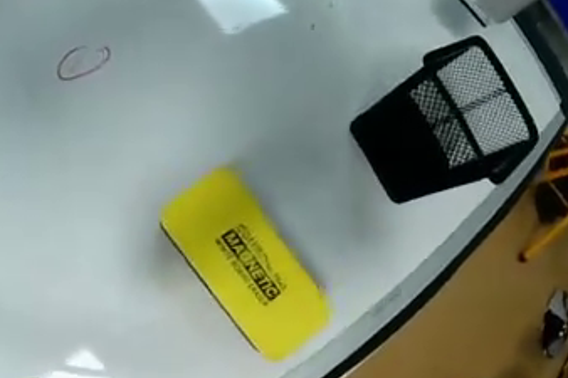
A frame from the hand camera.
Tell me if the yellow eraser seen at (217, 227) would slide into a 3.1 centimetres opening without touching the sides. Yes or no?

no

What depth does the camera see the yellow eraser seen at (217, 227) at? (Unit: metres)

0.193 metres

